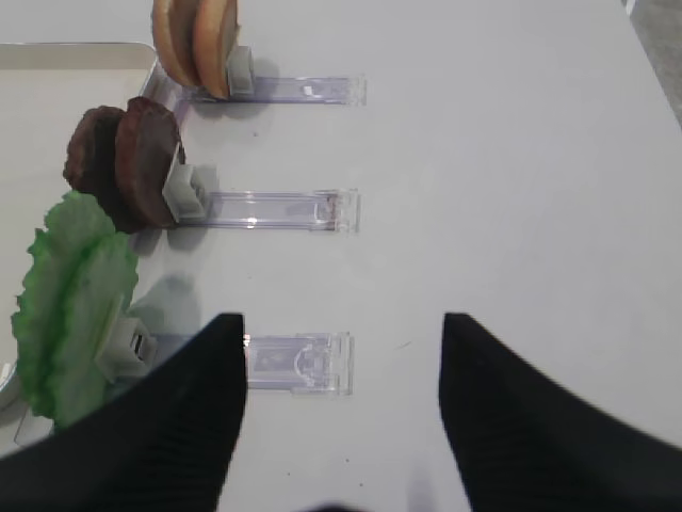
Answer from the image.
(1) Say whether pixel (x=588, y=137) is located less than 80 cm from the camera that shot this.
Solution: Yes
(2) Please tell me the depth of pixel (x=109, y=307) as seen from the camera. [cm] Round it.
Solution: 27 cm
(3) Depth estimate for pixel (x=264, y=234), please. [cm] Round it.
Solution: 37 cm
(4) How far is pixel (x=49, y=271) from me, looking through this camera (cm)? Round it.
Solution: 22 cm
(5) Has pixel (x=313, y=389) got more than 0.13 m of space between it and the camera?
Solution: Yes
